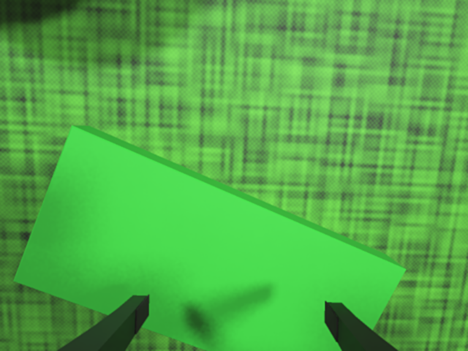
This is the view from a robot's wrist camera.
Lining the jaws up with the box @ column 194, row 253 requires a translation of 1 in left and 1 in up.
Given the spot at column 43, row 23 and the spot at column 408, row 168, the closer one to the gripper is the spot at column 408, row 168.
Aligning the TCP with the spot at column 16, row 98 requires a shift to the left.
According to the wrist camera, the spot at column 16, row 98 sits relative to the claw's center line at 4 in up.
